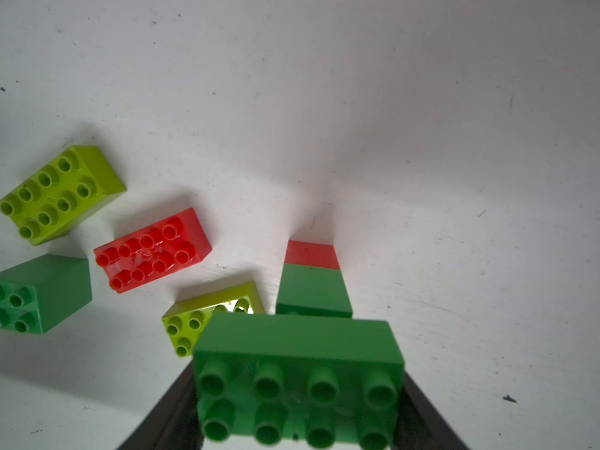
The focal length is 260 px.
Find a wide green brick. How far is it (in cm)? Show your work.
Position in the image: (33, 294)
Endpoints: (25, 262), (51, 328)
Apparent span = √((51 - 25)² + (328 - 262)²) = 71 px
True span ≈ 4.4 cm
Depth = focal length · true span / apparent span = 260 · 4.4 / 71 = 16.1 cm
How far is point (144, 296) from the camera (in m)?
0.192
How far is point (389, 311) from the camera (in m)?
0.189
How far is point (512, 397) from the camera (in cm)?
20.5
